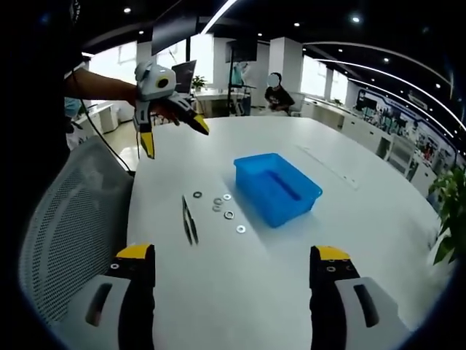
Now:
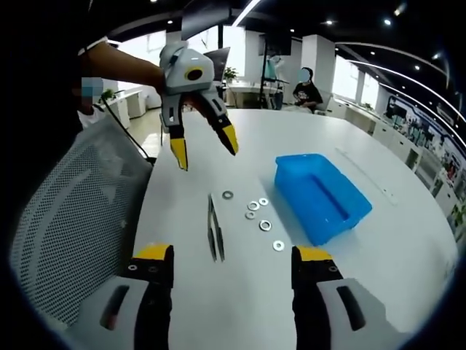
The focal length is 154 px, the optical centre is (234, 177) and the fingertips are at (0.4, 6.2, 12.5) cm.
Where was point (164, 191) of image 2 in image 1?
[144, 196]
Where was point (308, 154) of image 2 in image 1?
[264, 154]
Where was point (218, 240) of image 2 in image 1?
[192, 229]
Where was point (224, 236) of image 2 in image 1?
[197, 226]
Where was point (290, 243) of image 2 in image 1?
[250, 226]
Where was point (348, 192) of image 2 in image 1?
[300, 181]
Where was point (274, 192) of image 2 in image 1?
[236, 188]
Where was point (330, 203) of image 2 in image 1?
[285, 192]
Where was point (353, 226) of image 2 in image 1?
[309, 209]
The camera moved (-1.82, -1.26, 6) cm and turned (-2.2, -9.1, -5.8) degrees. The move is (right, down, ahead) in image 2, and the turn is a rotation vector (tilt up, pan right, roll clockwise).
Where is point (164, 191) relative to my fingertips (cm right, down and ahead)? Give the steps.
Same point in image 1: (144, 196)
Lens distortion: too large to triangulate
Depth ≈ 26.5 cm
Right of the camera ≈ -12.9 cm
Down from the camera ≈ 2.5 cm
Offset = (right, down, depth) − fingertips = (-12.9, 2.5, 26.5) − (0.4, 6.2, 12.5) = (-13.3, -3.7, 14.0) cm
Between the fingers? no
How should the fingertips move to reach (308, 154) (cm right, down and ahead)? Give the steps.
Same point in image 1: (264, 154)
Lens distortion: too large to triangulate
Depth ≈ 28.8 cm
Right of the camera ≈ 15.1 cm
Down from the camera ≈ -4.7 cm
Offset = (right, down, depth) − fingertips = (15.1, -4.7, 28.8) − (0.4, 6.2, 12.5) = (14.7, -10.9, 16.3) cm
Between the fingers? no
